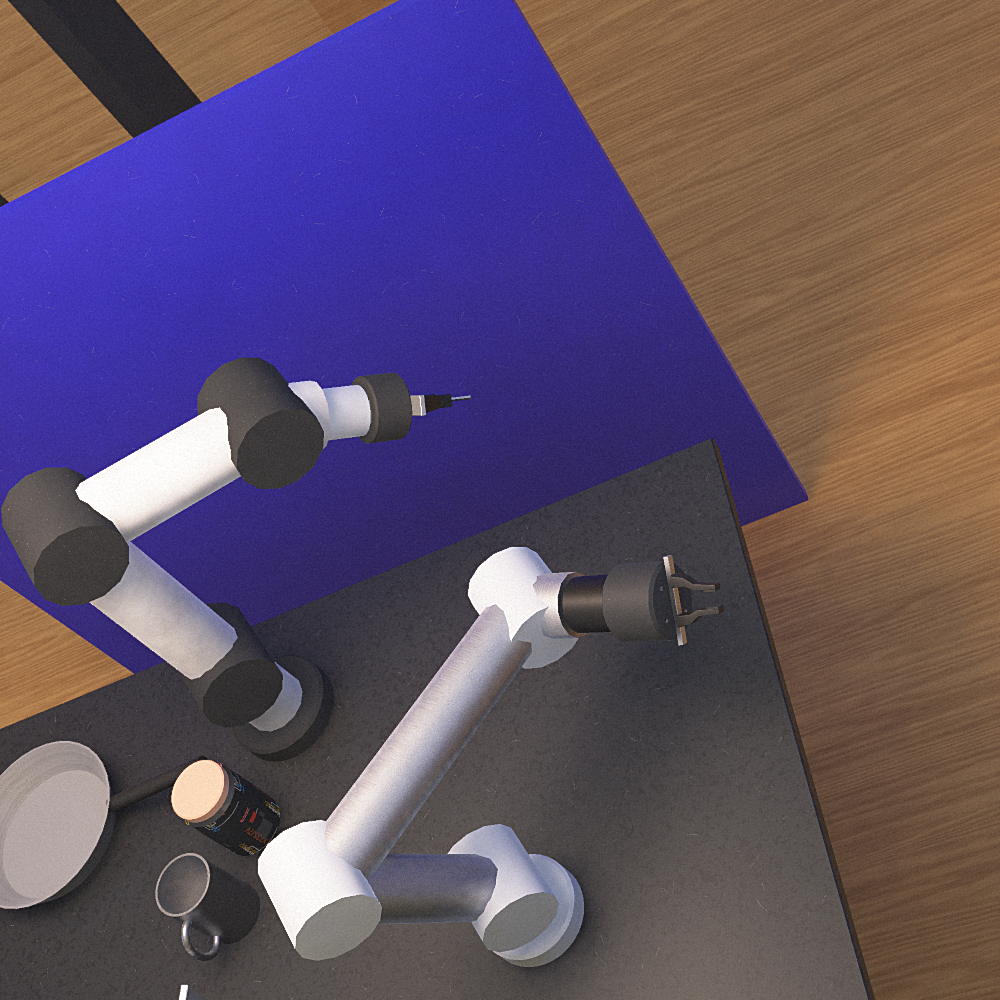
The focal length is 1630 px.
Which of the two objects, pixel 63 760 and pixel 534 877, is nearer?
pixel 534 877

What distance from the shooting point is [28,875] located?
224.5 centimetres

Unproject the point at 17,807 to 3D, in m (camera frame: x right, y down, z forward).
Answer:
(-0.685, 0.436, 2.318)

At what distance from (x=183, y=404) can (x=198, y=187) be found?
41.1cm

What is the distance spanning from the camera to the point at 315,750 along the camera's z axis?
2.137 m

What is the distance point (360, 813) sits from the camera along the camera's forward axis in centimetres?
165.0

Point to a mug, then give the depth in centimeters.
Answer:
[217, 907], 198.0 centimeters

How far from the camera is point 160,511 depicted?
1.834 m

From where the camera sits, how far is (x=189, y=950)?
1.964 meters

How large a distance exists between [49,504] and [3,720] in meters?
1.728

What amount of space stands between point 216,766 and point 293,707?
14.7 centimetres

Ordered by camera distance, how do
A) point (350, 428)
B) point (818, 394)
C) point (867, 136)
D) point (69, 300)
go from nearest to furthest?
point (350, 428) < point (69, 300) < point (818, 394) < point (867, 136)

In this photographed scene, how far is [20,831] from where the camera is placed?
7.526ft

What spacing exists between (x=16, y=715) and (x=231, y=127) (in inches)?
69.73

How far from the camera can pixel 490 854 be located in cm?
177.8

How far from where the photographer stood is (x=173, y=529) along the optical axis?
2.595 meters

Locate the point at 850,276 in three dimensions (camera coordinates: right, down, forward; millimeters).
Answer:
(638, -407, 2973)

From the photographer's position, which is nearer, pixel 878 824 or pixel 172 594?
pixel 172 594
